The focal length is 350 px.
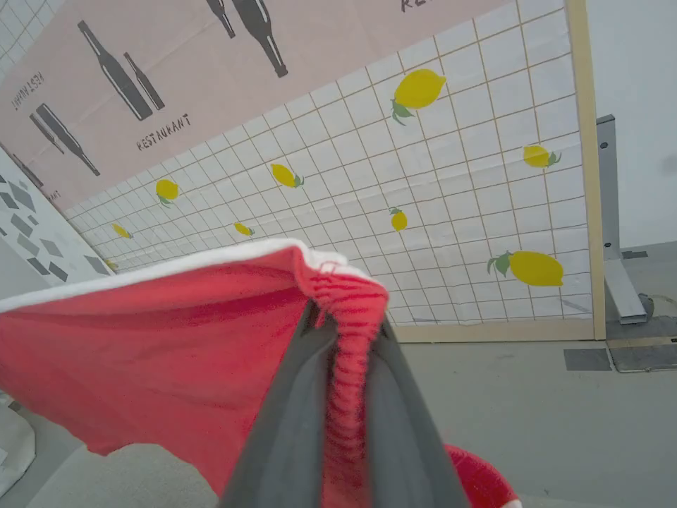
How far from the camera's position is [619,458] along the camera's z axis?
516mm

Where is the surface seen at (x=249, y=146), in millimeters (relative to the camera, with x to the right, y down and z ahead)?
(-163, -199, 641)

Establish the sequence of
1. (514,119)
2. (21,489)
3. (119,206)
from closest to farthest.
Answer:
(514,119)
(119,206)
(21,489)

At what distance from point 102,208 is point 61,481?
661 mm

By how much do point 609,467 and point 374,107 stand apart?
25.46 inches

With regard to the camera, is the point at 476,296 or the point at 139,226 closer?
the point at 476,296

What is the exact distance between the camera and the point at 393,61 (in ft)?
1.58

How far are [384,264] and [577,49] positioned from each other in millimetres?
450

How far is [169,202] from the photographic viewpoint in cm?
80.8

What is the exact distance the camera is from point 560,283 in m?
0.61

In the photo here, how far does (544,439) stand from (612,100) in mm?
575

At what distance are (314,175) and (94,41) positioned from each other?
0.46m

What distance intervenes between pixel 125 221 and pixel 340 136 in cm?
67.2

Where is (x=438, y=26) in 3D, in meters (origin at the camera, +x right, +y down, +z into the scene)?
(0.128, -0.291, 0.440)

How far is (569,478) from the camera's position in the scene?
52.5 cm

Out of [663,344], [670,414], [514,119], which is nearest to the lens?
[514,119]

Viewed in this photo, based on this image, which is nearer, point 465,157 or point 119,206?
point 465,157

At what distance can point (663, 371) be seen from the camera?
1.898 ft

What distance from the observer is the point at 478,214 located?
583mm

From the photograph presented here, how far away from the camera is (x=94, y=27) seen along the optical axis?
582 millimetres

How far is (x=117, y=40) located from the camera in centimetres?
58.5

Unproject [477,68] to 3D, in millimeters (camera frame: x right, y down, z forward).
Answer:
(182, -244, 454)

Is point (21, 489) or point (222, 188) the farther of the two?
point (21, 489)
